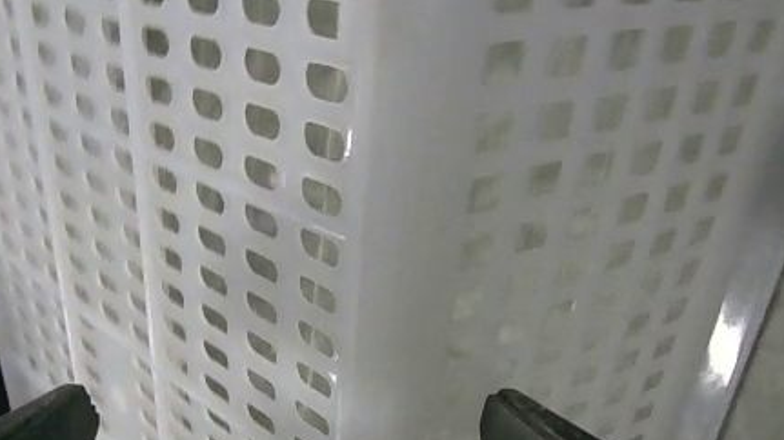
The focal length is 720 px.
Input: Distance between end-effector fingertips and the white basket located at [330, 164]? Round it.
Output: 2 inches
